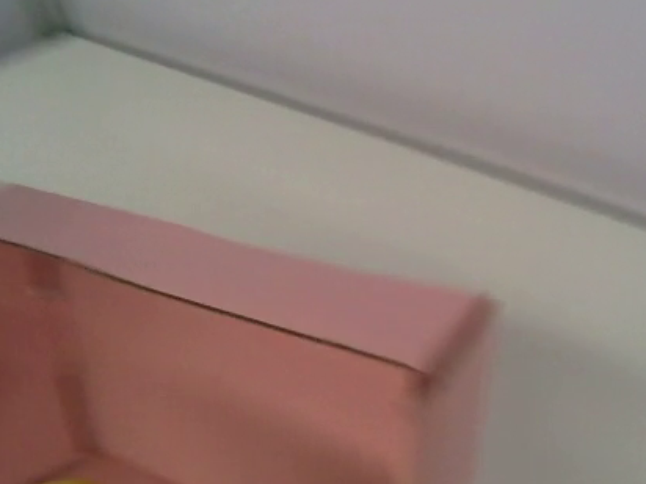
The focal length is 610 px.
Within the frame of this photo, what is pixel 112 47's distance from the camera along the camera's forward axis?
0.720 meters

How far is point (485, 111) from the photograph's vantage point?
523 mm

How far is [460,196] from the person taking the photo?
0.468m

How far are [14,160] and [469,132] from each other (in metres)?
0.388

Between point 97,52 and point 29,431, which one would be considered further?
point 97,52

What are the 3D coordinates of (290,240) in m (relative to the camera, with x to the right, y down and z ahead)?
(-0.022, -0.001, 0.443)

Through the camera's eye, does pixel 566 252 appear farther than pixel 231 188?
No

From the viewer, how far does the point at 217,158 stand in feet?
1.736

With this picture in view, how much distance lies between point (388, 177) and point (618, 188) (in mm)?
182

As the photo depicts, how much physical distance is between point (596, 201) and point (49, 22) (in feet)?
2.146

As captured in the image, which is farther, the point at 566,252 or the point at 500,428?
the point at 566,252

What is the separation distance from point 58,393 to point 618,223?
38.2 centimetres

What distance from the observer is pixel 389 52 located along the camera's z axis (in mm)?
548

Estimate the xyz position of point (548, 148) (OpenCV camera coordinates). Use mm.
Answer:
(187, -79, 497)

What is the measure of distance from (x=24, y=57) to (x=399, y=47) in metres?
0.421

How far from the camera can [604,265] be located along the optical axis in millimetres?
401

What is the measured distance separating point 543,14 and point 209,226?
29.2 centimetres

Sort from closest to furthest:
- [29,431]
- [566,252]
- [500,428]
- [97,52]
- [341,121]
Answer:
[29,431] → [500,428] → [566,252] → [341,121] → [97,52]

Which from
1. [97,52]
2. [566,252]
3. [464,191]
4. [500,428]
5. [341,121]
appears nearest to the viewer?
[500,428]

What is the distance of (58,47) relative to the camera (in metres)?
0.717

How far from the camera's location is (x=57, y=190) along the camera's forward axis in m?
0.511

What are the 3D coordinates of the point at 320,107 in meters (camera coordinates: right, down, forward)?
(-0.001, -0.127, 0.591)

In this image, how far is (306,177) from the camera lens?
1.644ft
